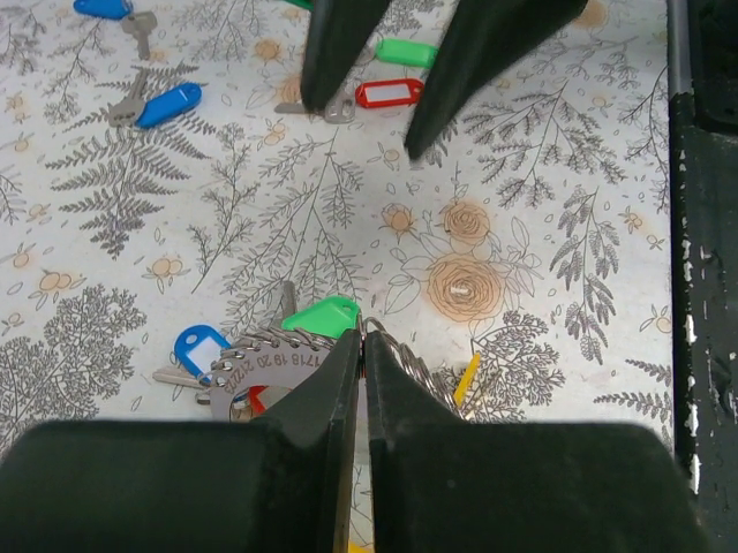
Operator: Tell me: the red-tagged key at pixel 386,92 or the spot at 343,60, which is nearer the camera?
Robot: spot at 343,60
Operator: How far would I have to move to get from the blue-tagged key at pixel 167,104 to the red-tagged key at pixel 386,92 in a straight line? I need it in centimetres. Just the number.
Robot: 14.4
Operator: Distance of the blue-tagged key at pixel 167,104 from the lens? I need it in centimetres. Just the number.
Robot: 29.0
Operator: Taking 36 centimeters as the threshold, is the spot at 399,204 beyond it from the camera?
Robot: No
